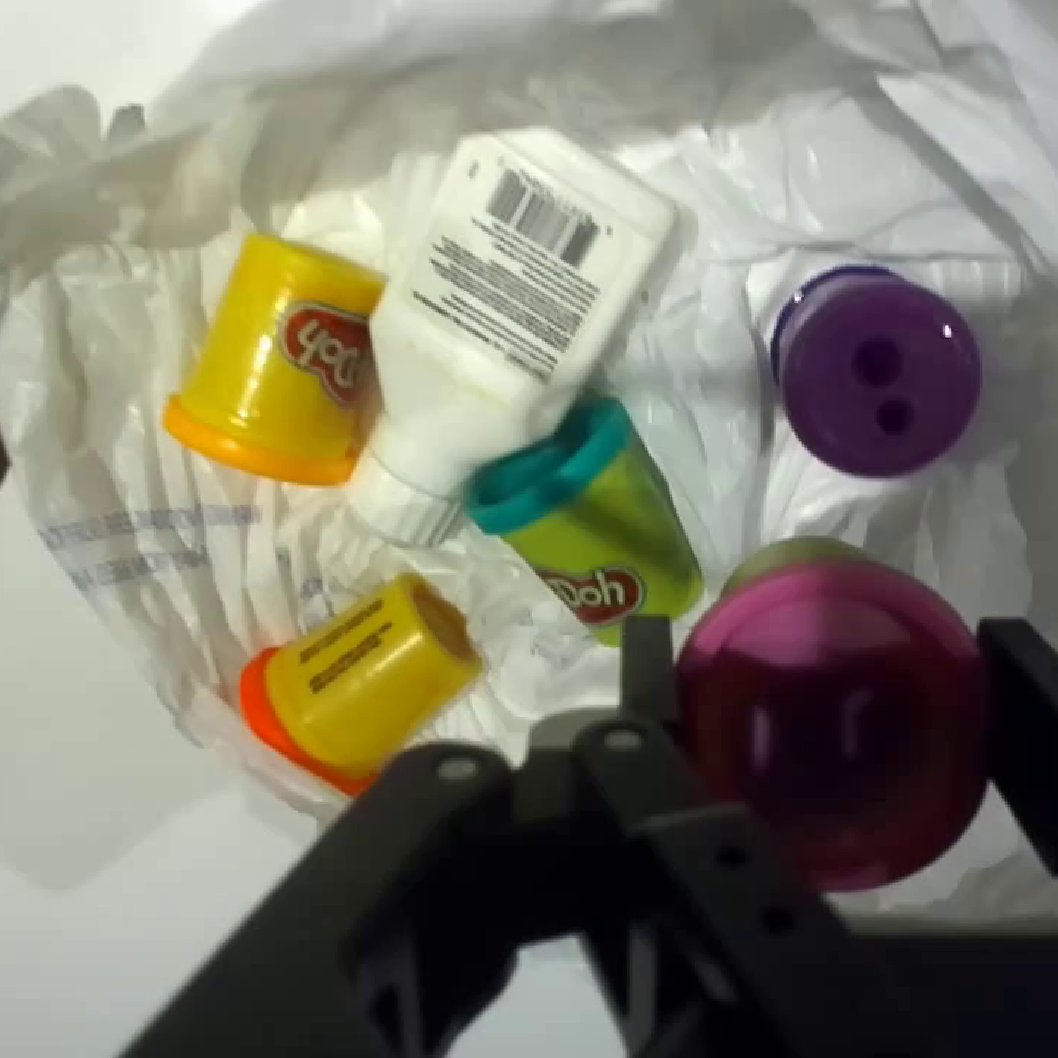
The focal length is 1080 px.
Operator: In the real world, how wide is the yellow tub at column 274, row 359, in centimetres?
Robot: 4.3 centimeters
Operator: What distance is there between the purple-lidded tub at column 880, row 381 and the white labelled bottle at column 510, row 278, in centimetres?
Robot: 9.4 centimeters
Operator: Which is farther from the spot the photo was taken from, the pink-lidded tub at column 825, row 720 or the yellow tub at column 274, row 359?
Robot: the yellow tub
